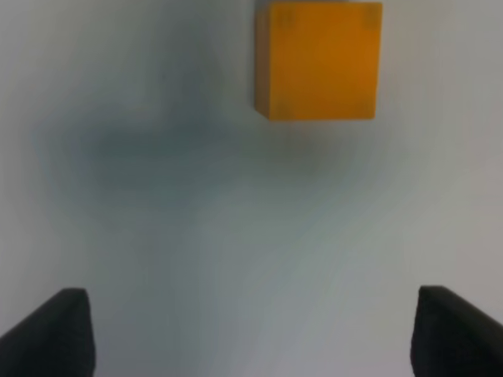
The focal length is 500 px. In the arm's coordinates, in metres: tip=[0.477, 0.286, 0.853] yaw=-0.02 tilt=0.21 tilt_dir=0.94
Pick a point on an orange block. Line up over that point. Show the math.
Orange block: at (317, 48)
Going straight down, the gripper lands at: (222, 186)
Gap right in the image ≈ 0.032 m
Gap up in the image ≈ 0.062 m
Image right, in the arm's axes = (cos(yaw), sin(yaw)) = (cos(-0.02), sin(-0.02)) = (1.000, -0.020)
Image up, in the arm's axes = (-sin(yaw), cos(yaw)) = (0.020, 1.000)
Move = gap right × image right + gap up × image up = 0.032 × (1.000, -0.020) + 0.062 × (0.020, 1.000) = (0.033, 0.061) m
New position = tip + move = (0.477, 0.286) + (0.033, 0.061) = (0.510, 0.347) m
Distance to move = √(0.033² + 0.061²) = 0.069 m
Lined up already (within 0.02 m)? 0.069 ≥ 0.02, so no
